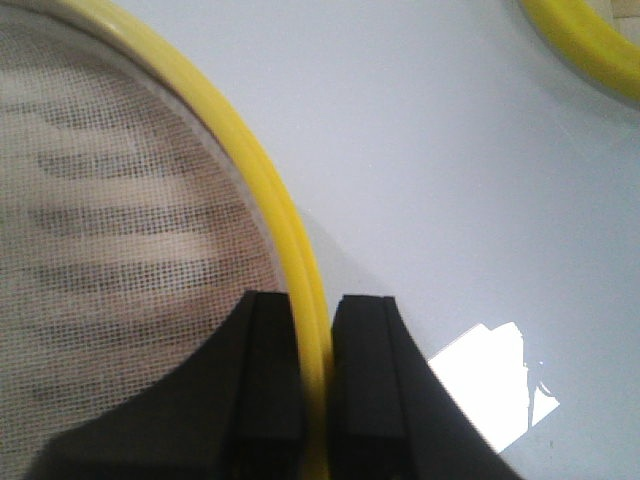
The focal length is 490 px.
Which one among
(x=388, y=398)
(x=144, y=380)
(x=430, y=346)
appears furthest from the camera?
(x=430, y=346)

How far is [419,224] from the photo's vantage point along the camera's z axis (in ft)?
0.796

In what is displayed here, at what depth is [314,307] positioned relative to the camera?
0.320 ft

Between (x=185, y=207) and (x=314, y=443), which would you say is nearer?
(x=314, y=443)

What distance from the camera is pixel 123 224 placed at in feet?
0.531

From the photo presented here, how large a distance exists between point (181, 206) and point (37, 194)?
4.7cm

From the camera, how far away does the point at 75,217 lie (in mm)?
162

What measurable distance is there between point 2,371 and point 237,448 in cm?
11.9

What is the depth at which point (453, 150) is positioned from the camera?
252 mm

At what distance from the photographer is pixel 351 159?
0.804 feet

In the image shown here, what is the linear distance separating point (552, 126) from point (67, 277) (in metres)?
0.238

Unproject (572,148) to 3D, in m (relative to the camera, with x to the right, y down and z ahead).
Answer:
(0.132, -0.036, 0.260)

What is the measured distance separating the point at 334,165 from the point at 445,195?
5.8 centimetres

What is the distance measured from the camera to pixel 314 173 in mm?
242

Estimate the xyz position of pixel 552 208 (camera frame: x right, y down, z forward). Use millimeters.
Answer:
(118, -5, 252)

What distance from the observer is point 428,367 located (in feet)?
0.293

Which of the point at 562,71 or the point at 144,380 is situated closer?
the point at 144,380

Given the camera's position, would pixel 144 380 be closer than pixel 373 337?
No

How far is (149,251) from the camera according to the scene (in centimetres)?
16.1

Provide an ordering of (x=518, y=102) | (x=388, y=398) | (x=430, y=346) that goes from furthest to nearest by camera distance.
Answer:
1. (x=518, y=102)
2. (x=430, y=346)
3. (x=388, y=398)

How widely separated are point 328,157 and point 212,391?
0.178 meters

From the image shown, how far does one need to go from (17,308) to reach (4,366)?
0.018m

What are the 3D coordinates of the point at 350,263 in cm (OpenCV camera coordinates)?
(1.4, 2.2, 23.5)
